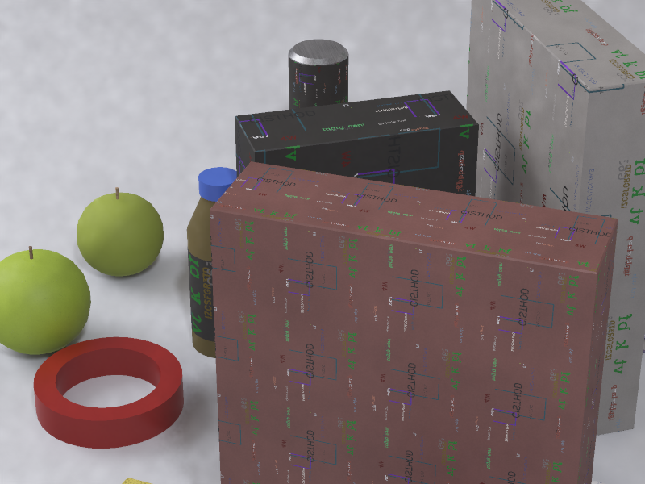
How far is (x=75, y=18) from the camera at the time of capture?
1832 millimetres

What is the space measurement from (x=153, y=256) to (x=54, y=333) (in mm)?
146

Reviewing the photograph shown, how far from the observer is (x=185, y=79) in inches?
66.11

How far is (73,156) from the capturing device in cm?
152.2

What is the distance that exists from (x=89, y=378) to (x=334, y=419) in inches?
14.82

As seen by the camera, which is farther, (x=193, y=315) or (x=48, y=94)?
(x=48, y=94)

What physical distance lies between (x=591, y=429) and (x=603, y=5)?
1.093m

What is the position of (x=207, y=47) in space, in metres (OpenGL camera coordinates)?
(-0.126, 0.214, -1.756)

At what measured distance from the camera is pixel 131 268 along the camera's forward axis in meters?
1.302

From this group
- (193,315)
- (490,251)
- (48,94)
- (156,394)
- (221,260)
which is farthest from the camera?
(48,94)

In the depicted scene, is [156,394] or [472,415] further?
[156,394]

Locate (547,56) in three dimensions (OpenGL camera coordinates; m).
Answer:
(0.148, 0.122, -1.048)

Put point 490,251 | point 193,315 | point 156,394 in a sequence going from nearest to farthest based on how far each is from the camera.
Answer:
point 490,251 → point 156,394 → point 193,315

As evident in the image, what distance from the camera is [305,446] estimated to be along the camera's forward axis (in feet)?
2.889

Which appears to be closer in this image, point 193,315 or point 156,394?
point 156,394

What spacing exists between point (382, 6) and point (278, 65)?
20.9 cm

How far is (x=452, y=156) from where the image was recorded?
1.104 meters

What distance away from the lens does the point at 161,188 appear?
4.802 feet

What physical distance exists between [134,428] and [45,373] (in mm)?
88

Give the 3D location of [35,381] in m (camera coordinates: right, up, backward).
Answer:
(-0.207, -0.101, -1.150)

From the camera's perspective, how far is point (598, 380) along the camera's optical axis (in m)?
0.851

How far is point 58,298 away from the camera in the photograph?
46.65 inches

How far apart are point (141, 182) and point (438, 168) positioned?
444 millimetres
